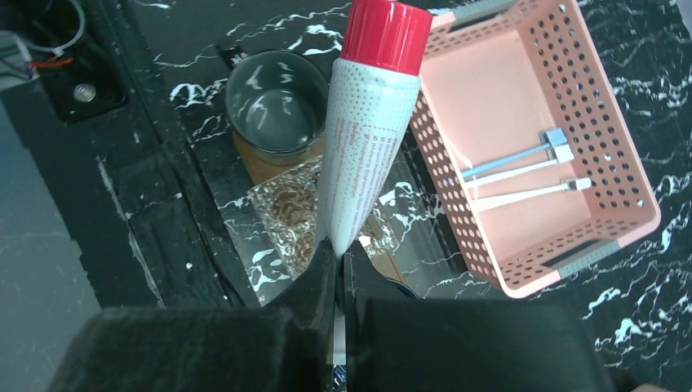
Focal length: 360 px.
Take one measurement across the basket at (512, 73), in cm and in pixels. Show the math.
Actual size ≈ 21.4 cm
Edge pixels: (432, 176), (615, 102)
Apparent size = √((615 − 432)² + (176 − 102)²) = 197 px
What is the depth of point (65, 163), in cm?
36.8
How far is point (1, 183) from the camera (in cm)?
35.7
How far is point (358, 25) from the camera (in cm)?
10.6
